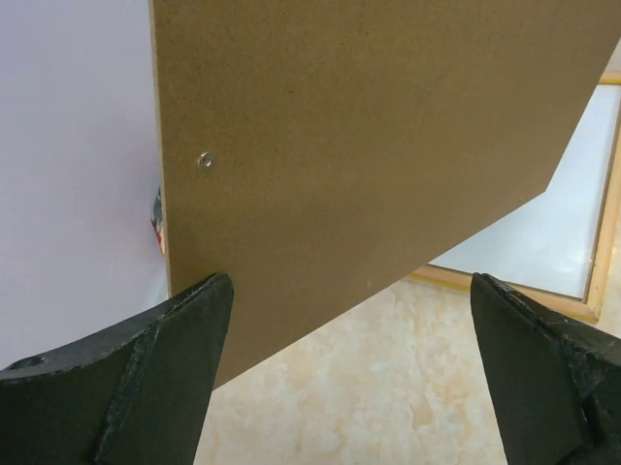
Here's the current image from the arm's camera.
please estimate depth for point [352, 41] 138 millimetres.
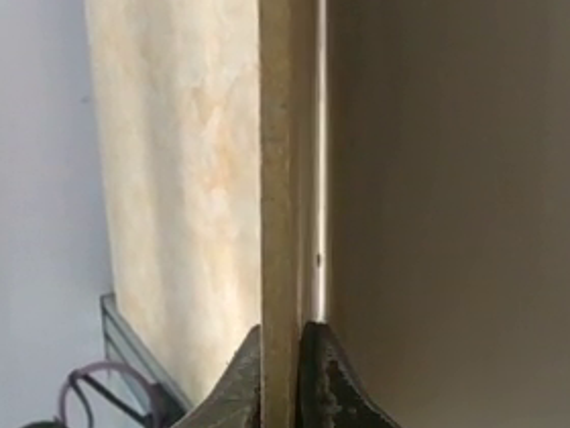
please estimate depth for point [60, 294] 937 millimetres.
